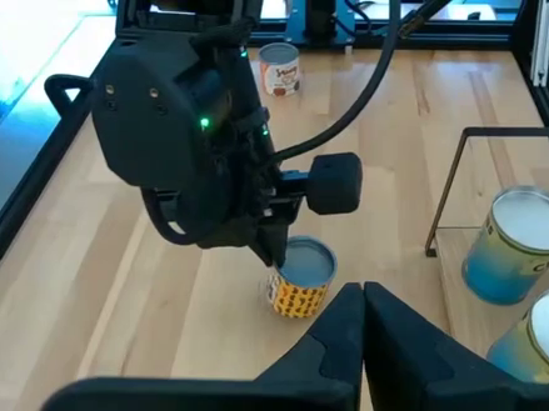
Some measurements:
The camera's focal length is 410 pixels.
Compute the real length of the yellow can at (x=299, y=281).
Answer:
8.5 cm
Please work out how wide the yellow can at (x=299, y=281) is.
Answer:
5.3 cm
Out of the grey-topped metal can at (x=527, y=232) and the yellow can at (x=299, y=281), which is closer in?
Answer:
the grey-topped metal can
